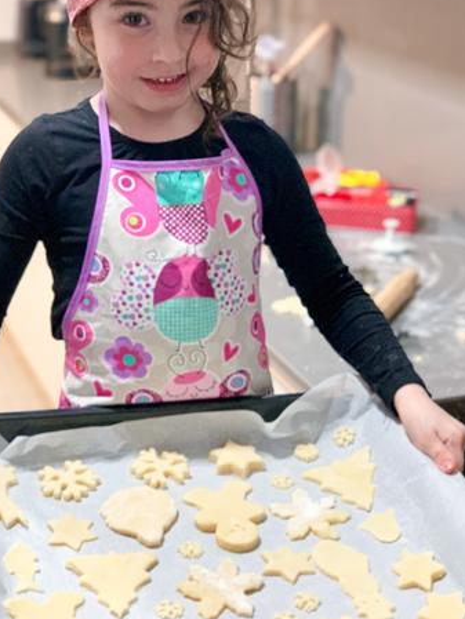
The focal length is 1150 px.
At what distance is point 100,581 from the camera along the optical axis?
921mm

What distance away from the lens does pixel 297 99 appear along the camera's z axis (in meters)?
2.37

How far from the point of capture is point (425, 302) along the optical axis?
1669mm

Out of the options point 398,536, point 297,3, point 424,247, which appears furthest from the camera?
point 297,3

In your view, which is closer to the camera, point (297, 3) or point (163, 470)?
point (163, 470)

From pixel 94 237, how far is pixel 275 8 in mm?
1554

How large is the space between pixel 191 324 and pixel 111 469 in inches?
6.2

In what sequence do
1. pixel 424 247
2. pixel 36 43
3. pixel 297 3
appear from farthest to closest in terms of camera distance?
1. pixel 36 43
2. pixel 297 3
3. pixel 424 247

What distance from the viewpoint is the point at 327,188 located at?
206 cm

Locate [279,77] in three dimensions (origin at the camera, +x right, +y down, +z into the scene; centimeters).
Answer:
(10, -47, 233)

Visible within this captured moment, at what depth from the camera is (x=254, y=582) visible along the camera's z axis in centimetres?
93

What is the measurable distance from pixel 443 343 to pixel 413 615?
67cm

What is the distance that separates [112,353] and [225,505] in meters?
0.20

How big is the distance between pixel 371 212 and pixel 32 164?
1002 millimetres

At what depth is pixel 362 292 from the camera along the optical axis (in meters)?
1.14

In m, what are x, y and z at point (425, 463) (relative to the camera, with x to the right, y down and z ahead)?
(0.17, 0.14, 1.02)

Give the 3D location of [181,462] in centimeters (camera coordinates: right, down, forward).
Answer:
(-5, 14, 107)

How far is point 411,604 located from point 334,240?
1.09m

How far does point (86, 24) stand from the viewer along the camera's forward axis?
3.48 feet

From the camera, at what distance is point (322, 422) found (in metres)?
1.12

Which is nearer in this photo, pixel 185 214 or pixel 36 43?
pixel 185 214

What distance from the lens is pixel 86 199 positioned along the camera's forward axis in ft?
3.55

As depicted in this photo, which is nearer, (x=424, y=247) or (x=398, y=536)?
(x=398, y=536)
